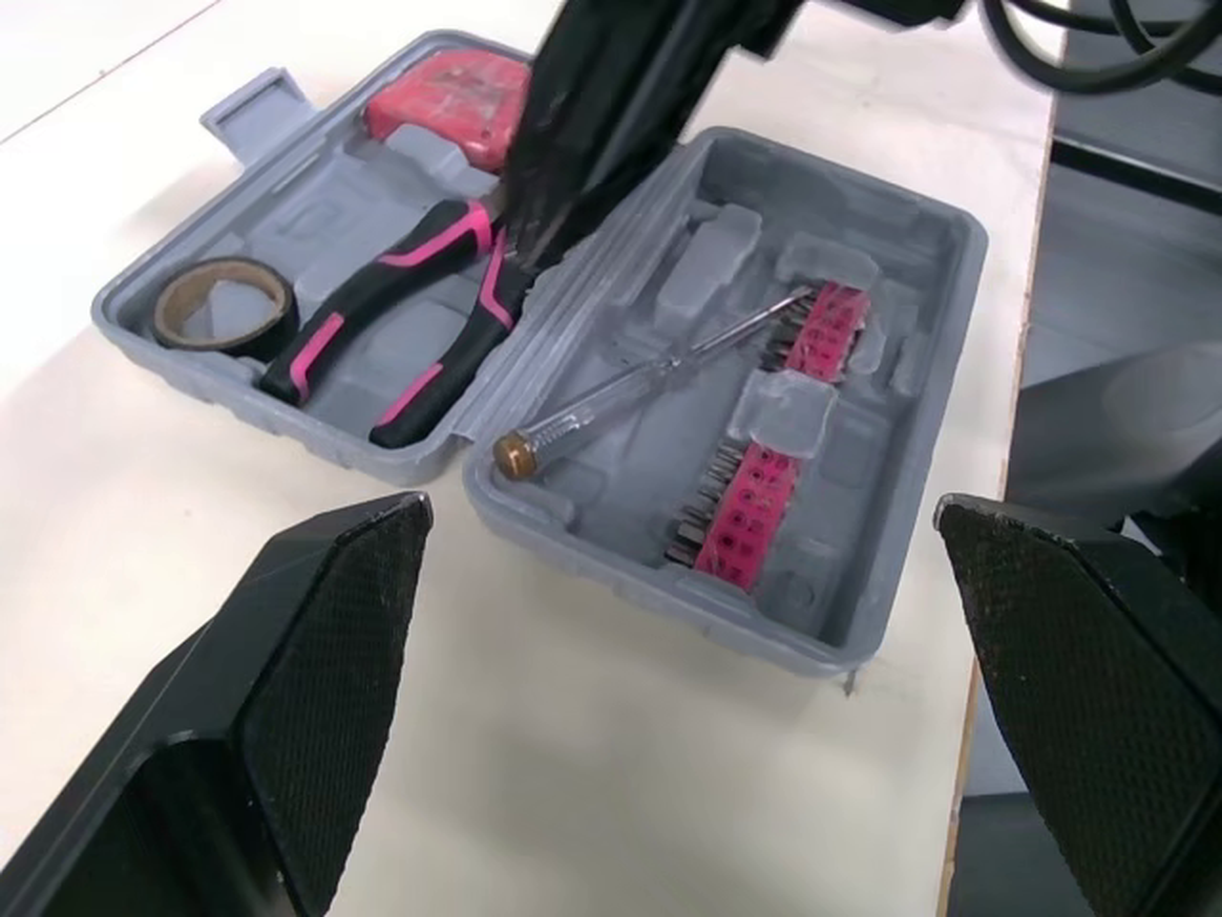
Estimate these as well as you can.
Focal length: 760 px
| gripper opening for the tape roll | 4 cm |
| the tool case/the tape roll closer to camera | The tape roll |
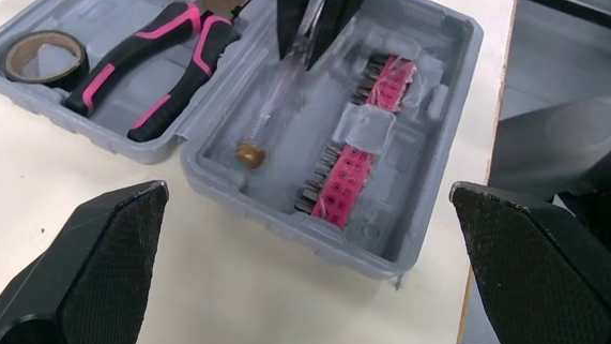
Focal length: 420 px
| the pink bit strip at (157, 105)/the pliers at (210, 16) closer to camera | The pink bit strip |
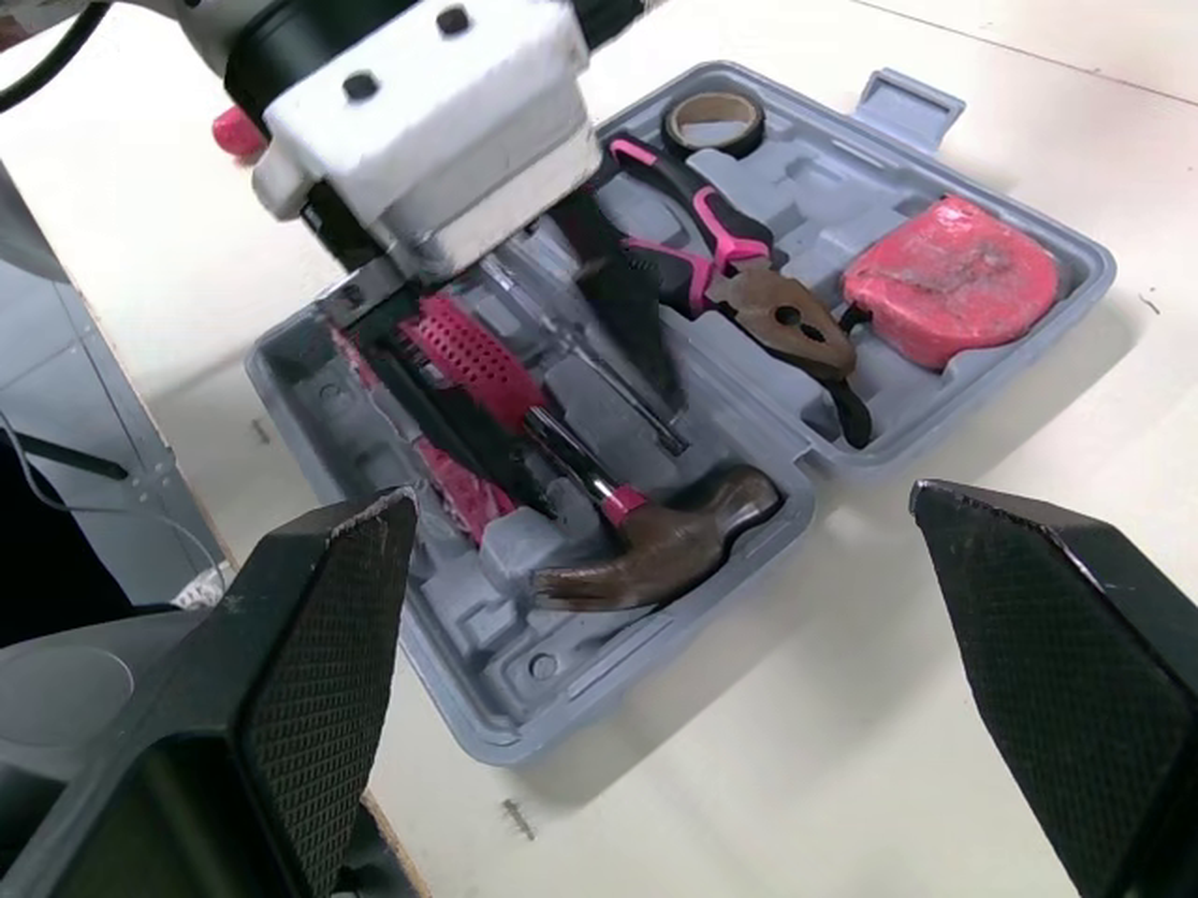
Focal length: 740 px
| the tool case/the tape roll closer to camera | The tool case |
